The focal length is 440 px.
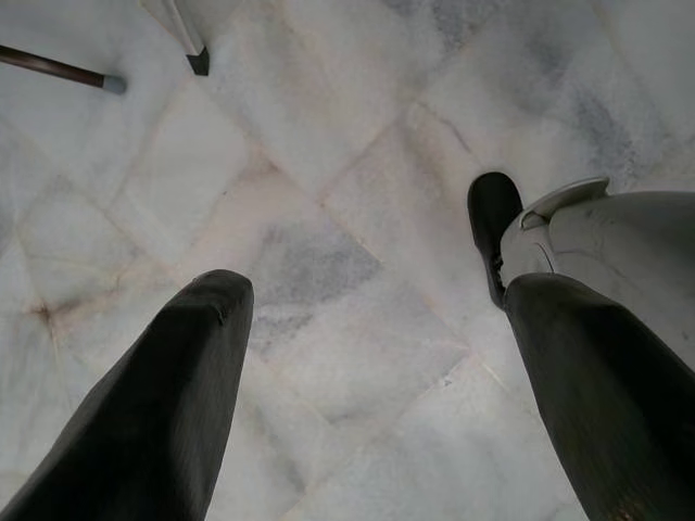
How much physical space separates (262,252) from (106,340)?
1.018 ft

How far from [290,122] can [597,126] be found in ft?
1.319

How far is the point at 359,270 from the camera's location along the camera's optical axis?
2.083ft

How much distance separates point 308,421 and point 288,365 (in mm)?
95

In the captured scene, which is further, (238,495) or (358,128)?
(238,495)

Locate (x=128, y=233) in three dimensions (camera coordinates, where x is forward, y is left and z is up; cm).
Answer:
(68.1, 34.1, 4.2)

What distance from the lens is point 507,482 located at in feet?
2.128

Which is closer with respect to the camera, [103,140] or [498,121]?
[498,121]

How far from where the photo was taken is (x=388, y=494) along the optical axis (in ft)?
2.234

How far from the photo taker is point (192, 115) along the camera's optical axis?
0.632 metres

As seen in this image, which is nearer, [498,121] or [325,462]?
[498,121]

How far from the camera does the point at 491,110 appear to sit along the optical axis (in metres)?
0.576

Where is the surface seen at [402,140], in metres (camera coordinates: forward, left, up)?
(0.598, -0.069, 0.163)

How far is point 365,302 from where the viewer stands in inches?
25.24

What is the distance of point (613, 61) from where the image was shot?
0.547m

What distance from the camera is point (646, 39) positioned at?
538 mm

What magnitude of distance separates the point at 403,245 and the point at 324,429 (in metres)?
0.308
